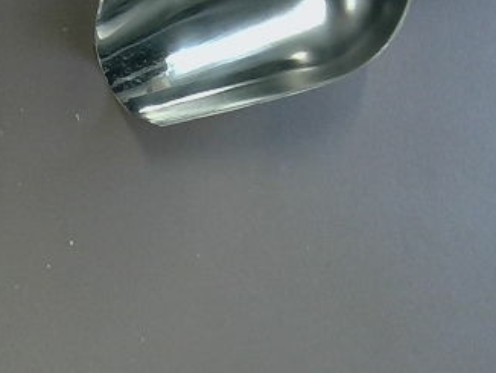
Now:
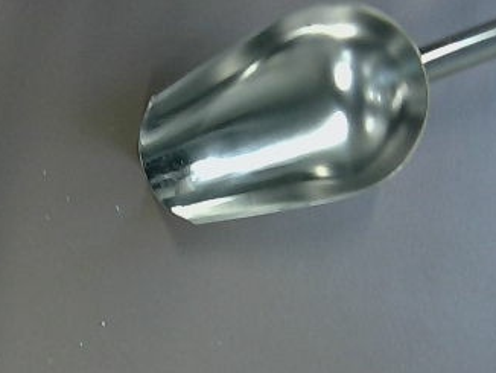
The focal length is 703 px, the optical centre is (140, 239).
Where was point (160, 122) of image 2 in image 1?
[119, 12]
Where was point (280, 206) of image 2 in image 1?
[255, 99]
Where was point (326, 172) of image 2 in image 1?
[305, 58]
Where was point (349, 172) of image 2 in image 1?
[329, 57]
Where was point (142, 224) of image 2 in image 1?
[105, 132]
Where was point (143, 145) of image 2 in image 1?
[101, 41]
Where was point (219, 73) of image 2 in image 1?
out of view
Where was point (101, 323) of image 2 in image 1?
[68, 242]
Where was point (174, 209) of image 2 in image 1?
[138, 112]
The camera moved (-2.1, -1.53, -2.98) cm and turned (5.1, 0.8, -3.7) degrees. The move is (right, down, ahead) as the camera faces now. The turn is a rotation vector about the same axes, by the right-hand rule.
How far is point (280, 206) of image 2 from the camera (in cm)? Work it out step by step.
In image 1: (255, 99)
Lens distortion: small
With the camera's turn undone = (255, 99) rotated by (-5.1, -0.8, 3.7) degrees = (250, 171)
Disparity in y = 171 − 206 = -35 px
Pixels from centre = 171 − 239 = -68 px
Depth = (focal length × move down − pixels from centre × move ahead) / disparity = (703 × (-1.53) − (-68) × (-2.98)) / (-35) = (-1075.59 − 202.64) / (-35) = -1278.23 / (-35) = 36.5 cm
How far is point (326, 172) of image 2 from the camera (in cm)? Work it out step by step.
In image 1: (305, 58)
Lens distortion: small
With the camera's turn undone = (305, 58) rotated by (-5.1, -0.8, 3.7) degrees = (301, 134)
Disparity in y = 134 − 172 = -38 px
Pixels from centre = 134 − 239 = -105 px
Depth = (focal length × move down − pixels from centre × move ahead) / disparity = (703 × (-1.53) − (-105) × (-2.98)) / (-38) = (-1075.59 − 312.9) / (-38) = -1388.49 / (-38) = 36.5 cm
